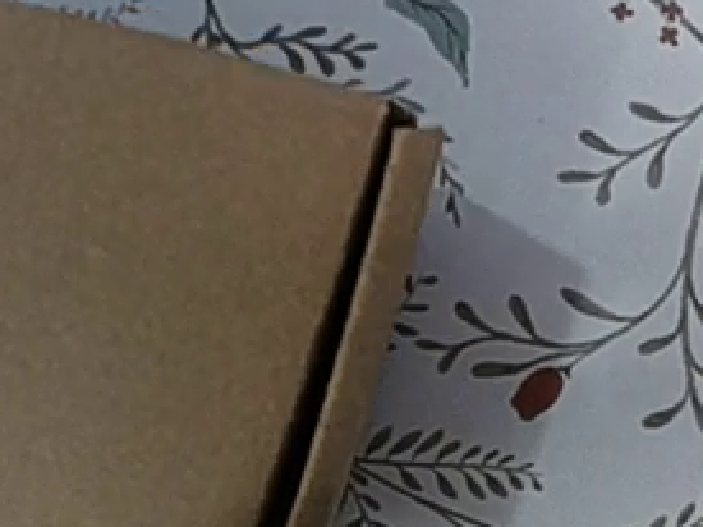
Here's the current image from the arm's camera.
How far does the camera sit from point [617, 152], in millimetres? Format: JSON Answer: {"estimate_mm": 159}
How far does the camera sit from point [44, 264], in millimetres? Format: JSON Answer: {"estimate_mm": 129}
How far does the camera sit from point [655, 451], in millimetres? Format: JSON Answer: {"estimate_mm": 150}
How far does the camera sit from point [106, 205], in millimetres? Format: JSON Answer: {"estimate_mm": 128}
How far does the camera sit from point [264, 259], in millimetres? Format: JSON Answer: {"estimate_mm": 126}
